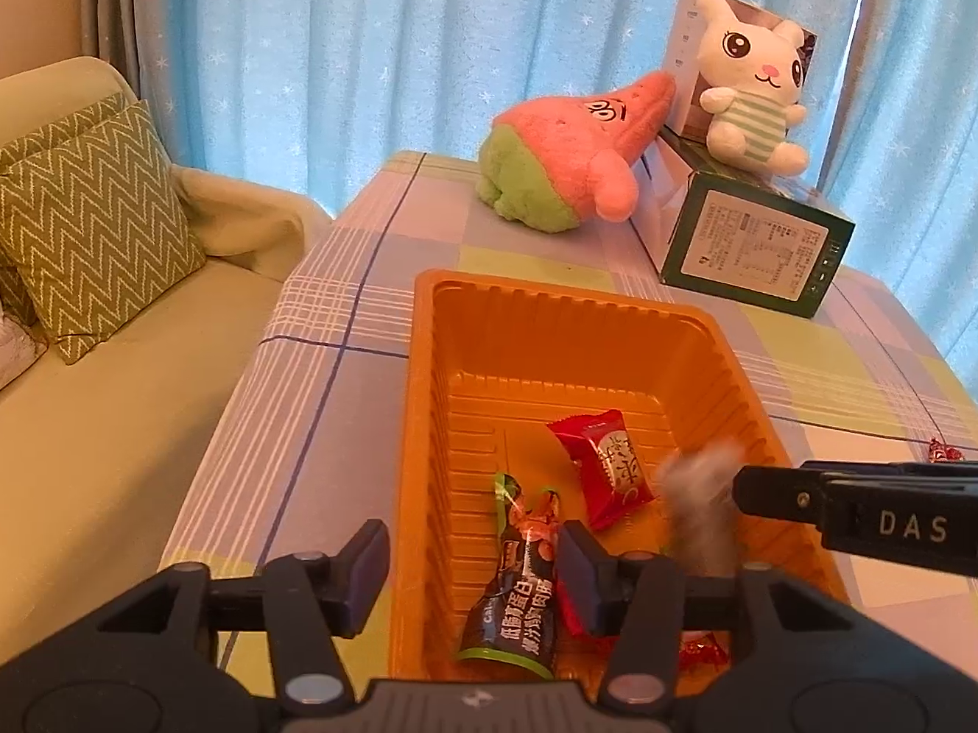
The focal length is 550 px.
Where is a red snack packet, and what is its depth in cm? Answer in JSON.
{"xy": [599, 442], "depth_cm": 30.1}
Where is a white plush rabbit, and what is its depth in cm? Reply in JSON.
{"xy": [750, 64], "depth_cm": 40.9}
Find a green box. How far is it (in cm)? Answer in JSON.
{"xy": [717, 229], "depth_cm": 48.7}
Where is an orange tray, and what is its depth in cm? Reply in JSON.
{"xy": [504, 356], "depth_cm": 37.5}
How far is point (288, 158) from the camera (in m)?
1.062
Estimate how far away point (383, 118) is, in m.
0.902
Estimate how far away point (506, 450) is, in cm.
33.9
